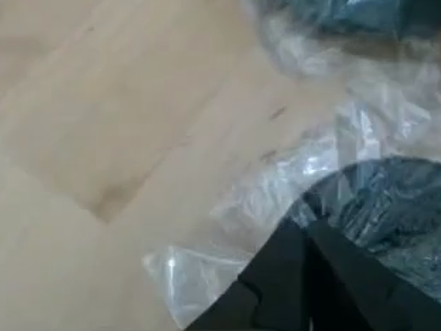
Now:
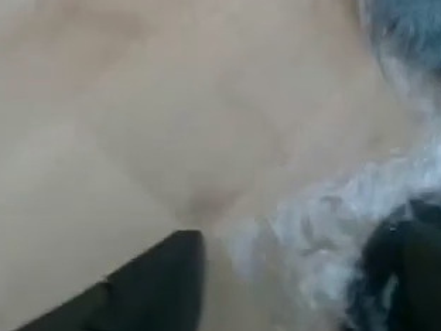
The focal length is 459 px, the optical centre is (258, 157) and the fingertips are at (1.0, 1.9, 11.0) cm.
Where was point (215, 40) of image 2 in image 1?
[110, 45]
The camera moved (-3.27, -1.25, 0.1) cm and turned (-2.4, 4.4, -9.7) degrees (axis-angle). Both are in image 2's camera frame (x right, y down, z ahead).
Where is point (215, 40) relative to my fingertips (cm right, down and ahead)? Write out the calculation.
Same point in image 1: (110, 45)
Lens distortion: small
Without the rotation = (110, 45) rotated by (2.4, -4.4, 9.7) degrees = (92, -6)
Shift in x = 92 - 215 = -123 px
Pixels from centre = 92 - 258 = -166 px
Depth = (focal length * move right - pixels from centre * move ahead) / shift = (459 * (-3.27) - (-166) * 0.1) / (-123) = (-1500.93 - (-16.6)) / (-123) = -1484.33 / (-123) = 12.1 cm
Right of the camera = (x - centre x) * depth / focal length = (215 - 258) * 12.1 / 459 = -1.1 cm
Down from the camera = (y - centre y) * depth / focal length = (40 - 157) * 12.1 / 459 = -3.1 cm
Offset = (right, down, depth) - fingertips = (-1.1, -3.1, 12.1) - (1.0, 1.9, 11.0) = (-2.1, -5.0, 1.1) cm
Between the fingers? no
